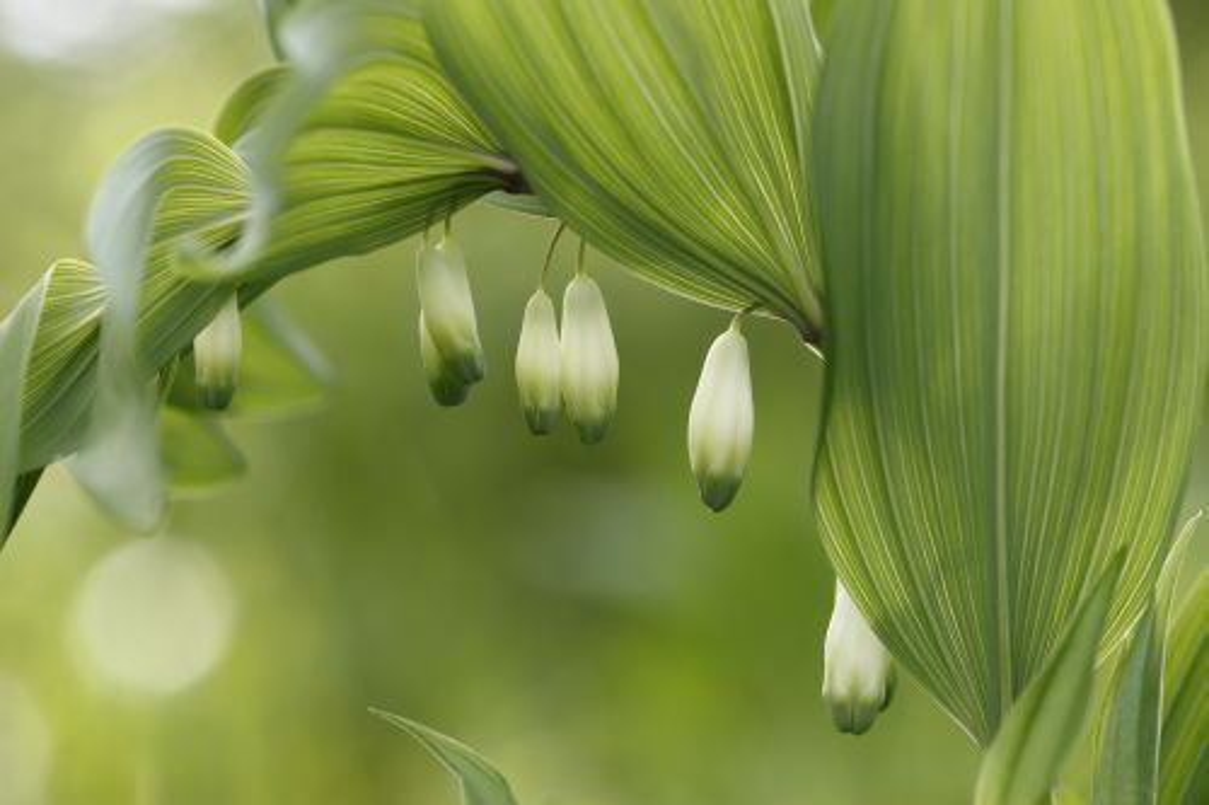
From the lens, the broad green leaf at <124, 281> is about 265 mm away.
A straight line from the broad green leaf at <124, 281> to the surface at <110, 412> would be 23 mm long.
The surface at <956, 313> is at a depth of 253 mm.
In camera coordinates, the surface at <110, 412> has a depth of 283 mm.
